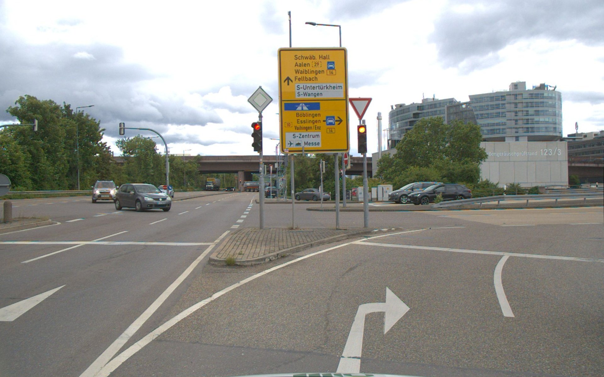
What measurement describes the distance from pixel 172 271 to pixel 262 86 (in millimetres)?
8859

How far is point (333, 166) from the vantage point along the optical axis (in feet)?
212

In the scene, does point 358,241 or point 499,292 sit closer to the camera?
point 499,292

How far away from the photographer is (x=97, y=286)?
7.75 meters

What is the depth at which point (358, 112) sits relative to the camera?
1722 centimetres

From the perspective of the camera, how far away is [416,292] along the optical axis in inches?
289

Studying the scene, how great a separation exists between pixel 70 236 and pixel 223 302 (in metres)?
9.67

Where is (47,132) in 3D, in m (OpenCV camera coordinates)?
(-28.45, -5.59, 55.69)

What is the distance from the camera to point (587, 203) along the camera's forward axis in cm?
3135

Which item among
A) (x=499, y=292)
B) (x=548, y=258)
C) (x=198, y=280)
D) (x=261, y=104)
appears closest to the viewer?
(x=499, y=292)

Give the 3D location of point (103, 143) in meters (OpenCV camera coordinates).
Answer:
(-28.86, -5.67, 72.14)

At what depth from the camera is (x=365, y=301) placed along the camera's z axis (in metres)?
6.93

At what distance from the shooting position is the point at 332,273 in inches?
349

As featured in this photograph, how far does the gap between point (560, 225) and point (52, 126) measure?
2121 inches

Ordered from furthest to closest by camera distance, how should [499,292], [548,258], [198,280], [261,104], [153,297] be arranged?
[261,104]
[548,258]
[198,280]
[499,292]
[153,297]

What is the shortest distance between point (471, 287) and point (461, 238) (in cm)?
671

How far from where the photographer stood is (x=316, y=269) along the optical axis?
363 inches

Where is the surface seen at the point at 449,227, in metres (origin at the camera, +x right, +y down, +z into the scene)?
(5.07, 1.45, 18.12)

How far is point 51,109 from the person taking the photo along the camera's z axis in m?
55.0

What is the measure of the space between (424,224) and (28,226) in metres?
14.1

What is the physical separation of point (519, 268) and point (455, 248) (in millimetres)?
2634

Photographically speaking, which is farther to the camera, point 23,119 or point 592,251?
point 23,119

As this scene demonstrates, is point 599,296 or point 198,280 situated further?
point 198,280
